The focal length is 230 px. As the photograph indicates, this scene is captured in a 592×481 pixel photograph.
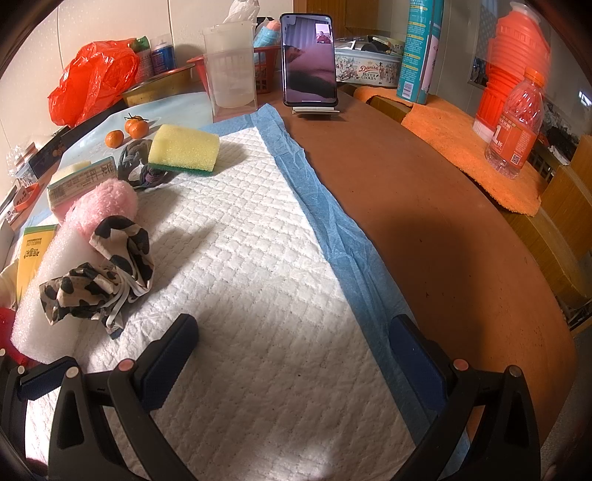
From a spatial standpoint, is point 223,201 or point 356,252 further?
point 223,201

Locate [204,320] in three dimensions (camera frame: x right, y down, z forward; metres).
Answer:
(-0.049, 0.038, 0.113)

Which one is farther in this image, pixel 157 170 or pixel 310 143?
pixel 310 143

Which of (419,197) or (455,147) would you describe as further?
(455,147)

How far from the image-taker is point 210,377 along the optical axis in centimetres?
9.5

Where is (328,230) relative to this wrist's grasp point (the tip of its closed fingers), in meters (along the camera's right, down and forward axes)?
(0.021, -0.049, 0.016)

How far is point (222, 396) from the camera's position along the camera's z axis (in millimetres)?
90

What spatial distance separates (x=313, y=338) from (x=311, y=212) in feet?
0.276

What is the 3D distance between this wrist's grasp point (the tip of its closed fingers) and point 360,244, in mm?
57

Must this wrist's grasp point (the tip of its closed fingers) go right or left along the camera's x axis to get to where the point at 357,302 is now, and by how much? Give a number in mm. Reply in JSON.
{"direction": "right", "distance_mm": 33}

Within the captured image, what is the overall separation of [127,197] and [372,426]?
203 millimetres

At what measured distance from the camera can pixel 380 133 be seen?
0.795 feet

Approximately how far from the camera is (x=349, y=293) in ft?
0.396

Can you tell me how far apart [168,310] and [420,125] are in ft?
1.242

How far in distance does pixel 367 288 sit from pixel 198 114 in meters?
0.362

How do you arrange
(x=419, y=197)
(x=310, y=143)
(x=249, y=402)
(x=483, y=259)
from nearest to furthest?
1. (x=249, y=402)
2. (x=483, y=259)
3. (x=419, y=197)
4. (x=310, y=143)

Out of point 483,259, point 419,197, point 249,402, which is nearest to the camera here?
point 249,402

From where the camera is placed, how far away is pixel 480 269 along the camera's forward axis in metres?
0.128

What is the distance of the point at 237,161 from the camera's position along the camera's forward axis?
0.658ft

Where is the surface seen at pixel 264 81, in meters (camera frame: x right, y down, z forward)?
(-0.054, -0.307, 0.331)

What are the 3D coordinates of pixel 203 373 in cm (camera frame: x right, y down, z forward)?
(-4.5, 6.2, 9.6)

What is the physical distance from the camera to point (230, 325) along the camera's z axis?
0.112 m

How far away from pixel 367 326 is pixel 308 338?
3.2cm

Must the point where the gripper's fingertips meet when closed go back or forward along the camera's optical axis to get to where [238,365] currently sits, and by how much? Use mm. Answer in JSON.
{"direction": "back", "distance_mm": 29}

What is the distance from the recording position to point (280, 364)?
101 millimetres

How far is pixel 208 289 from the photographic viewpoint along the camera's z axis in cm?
12.4

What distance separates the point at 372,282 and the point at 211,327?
0.091 m
